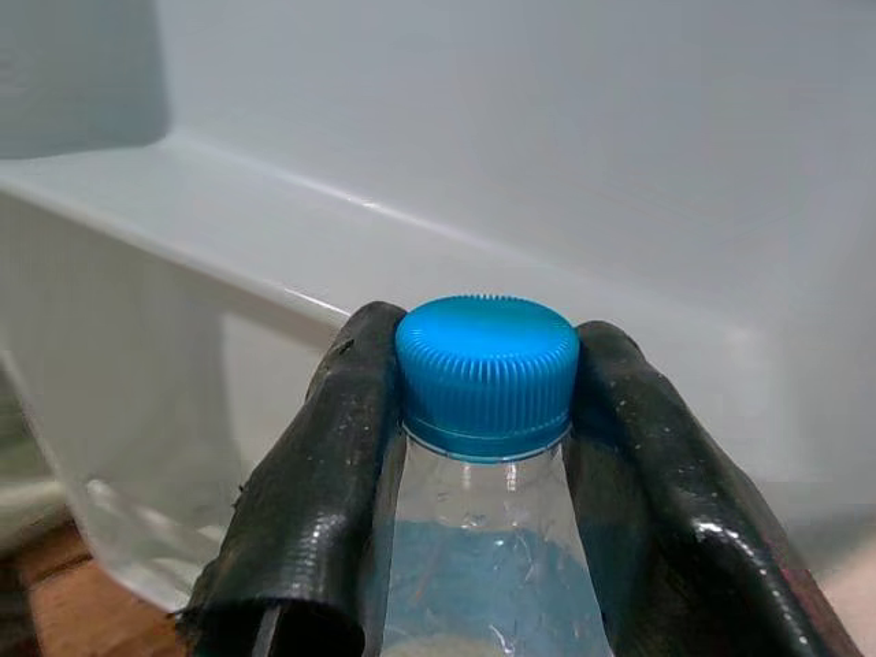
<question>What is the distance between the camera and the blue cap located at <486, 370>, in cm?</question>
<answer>About 7.6 centimetres</answer>
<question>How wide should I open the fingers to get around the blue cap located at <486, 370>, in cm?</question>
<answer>About 2.6 centimetres</answer>
